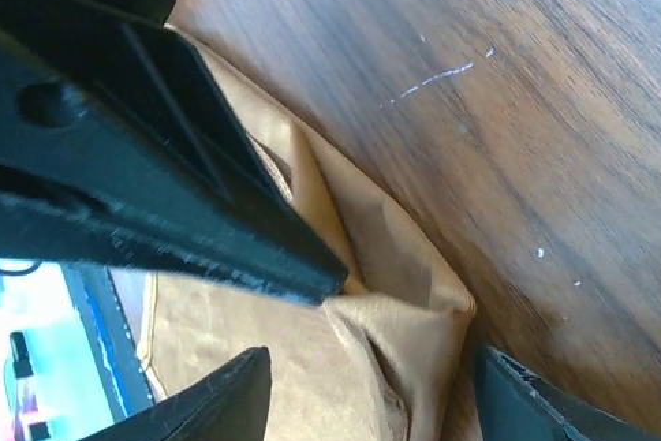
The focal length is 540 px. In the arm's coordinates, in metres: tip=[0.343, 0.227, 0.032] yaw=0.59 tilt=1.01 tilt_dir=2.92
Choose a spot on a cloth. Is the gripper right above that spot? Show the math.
Cloth: at (363, 408)
Going straight down, the gripper lands at: (382, 355)
Error right in the picture ≈ -0.032 m
Error up in the picture ≈ -0.034 m
Picture right, in the arm's axes = (cos(yaw), sin(yaw)) = (cos(0.59), sin(0.59)) = (0.831, 0.556)
Picture up, in the arm's axes = (-sin(yaw), cos(yaw)) = (-0.556, 0.831)
Move = error right × picture right + error up × picture up = -0.032 × (0.831, 0.556) + (-0.034) × (-0.556, 0.831) = (-0.008, -0.046) m
Goal = tip + move = (0.343, 0.227) + (-0.008, -0.046) = (0.335, 0.181) m
Length of the move = √((-0.008)² + (-0.046)²) = 0.047 m
Lined up (within 0.02 m)? 0.047 ≥ 0.02, so no
